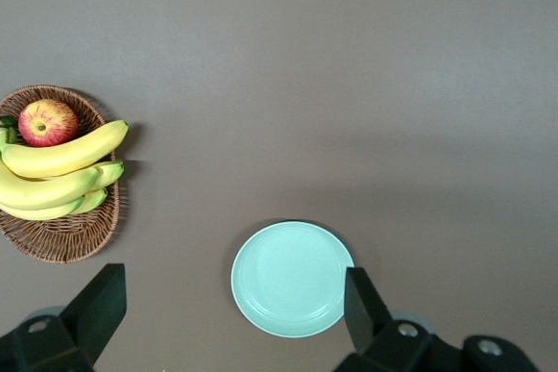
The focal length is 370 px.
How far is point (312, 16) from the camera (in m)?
0.56
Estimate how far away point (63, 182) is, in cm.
50.2
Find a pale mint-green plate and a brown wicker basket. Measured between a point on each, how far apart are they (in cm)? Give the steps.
Pale mint-green plate: at (289, 268), depth ≈ 61.1 cm
Brown wicker basket: at (65, 239), depth ≈ 60.3 cm
Difference across the image ≈ 36.8 cm
Depth difference = 61.1 − 60.3 = 0.8 cm
Total distance = √(difference across the image² + depth difference²) = √(36.8² + 0.8²) = 36.8 cm
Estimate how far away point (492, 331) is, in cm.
62.4
